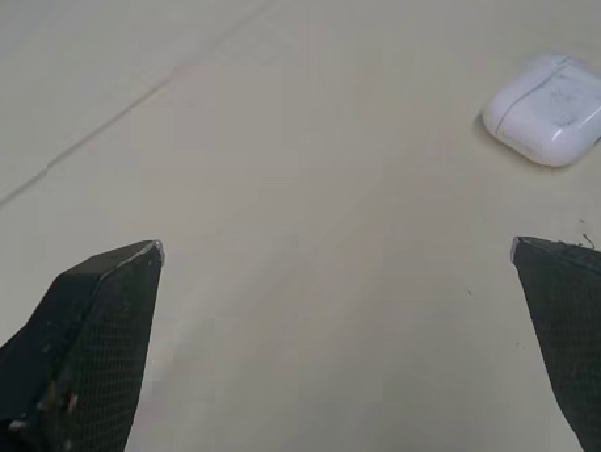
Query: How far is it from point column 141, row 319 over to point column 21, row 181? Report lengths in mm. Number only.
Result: 180
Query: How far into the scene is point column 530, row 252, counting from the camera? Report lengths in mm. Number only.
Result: 98
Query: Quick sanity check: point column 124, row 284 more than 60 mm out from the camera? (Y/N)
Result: Y
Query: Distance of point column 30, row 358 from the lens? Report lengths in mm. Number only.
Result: 62
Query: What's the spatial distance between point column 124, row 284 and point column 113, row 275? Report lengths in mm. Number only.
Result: 4
